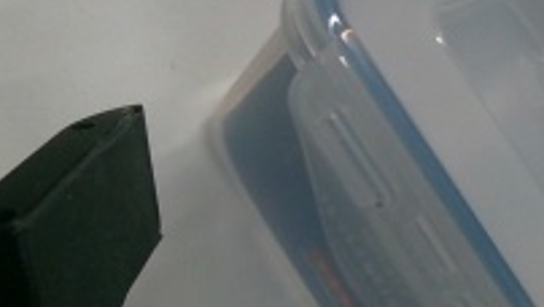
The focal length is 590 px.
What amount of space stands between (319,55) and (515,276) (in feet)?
0.182

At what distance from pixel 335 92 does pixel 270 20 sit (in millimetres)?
94

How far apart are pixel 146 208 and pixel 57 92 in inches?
2.55

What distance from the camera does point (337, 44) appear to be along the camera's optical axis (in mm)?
108

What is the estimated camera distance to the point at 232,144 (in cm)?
16.6

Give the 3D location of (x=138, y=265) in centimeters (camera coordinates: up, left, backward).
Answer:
(-1.8, 2.1, -9.8)

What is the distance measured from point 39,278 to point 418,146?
6.6 cm

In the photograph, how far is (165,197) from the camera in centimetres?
15.4

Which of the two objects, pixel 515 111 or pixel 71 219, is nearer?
pixel 71 219

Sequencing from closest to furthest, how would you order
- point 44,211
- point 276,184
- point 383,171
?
point 44,211
point 383,171
point 276,184

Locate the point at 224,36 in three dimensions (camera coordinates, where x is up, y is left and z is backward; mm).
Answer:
(36, 14, -185)

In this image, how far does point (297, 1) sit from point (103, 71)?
0.068 metres

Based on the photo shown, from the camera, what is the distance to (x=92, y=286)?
0.085 metres

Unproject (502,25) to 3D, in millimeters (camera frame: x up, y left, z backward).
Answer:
(31, -56, -136)

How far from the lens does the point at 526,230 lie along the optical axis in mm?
114

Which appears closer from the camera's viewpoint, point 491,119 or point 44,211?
point 44,211

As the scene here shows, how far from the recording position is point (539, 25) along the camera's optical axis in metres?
0.144

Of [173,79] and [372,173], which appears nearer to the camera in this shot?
[372,173]

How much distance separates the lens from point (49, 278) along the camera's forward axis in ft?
0.248

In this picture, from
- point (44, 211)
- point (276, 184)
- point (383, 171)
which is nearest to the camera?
point (44, 211)

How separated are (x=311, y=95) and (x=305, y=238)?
0.174 feet

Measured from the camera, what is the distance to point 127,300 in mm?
139

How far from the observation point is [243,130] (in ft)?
0.528
